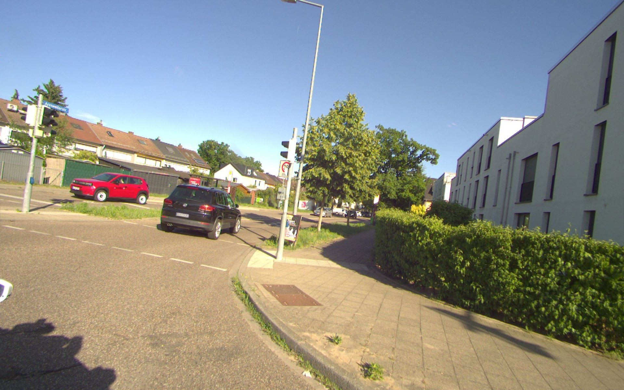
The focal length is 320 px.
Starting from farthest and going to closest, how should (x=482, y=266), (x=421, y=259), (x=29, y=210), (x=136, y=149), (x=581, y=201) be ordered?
(x=136, y=149) → (x=581, y=201) → (x=29, y=210) → (x=421, y=259) → (x=482, y=266)

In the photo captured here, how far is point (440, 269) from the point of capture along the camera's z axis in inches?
243

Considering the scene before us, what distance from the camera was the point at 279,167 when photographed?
11.2 meters

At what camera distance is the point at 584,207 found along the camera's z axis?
36.2ft

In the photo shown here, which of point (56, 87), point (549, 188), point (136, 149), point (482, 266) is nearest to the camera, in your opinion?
point (482, 266)

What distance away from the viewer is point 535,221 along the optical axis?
48.3 ft

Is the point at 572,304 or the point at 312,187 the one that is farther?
the point at 312,187

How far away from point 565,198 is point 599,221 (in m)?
2.47

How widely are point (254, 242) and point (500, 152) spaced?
60.4ft

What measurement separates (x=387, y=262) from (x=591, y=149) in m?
9.04

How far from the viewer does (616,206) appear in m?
9.41

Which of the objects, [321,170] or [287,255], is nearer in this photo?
[287,255]

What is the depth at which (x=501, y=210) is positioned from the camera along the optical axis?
19.9 metres

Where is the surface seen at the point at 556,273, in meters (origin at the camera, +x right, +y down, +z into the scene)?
(3.48, 0.96, 4.60)

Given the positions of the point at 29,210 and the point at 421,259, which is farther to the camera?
the point at 29,210

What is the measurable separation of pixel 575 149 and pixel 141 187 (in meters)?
21.3

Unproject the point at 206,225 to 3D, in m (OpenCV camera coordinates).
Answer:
(-3.27, 0.64, 9.83)

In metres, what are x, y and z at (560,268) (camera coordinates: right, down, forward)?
(3.51, 0.89, 4.56)

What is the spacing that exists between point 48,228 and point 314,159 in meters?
11.3

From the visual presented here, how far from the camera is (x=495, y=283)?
16.8ft

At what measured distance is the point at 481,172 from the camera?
26.5 metres

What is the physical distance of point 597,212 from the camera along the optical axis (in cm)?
1024

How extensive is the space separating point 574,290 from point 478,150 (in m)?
27.2
